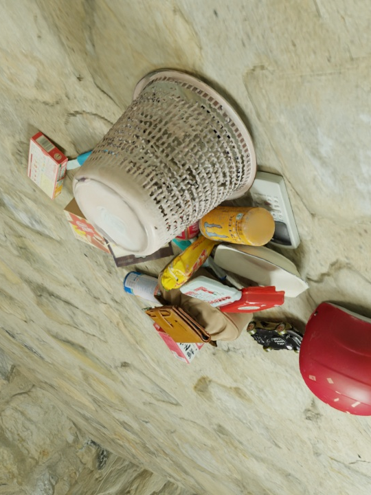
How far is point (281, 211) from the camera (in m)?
0.959
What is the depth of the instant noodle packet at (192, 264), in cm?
110.2
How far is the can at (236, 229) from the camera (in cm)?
99.5
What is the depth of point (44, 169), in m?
1.246
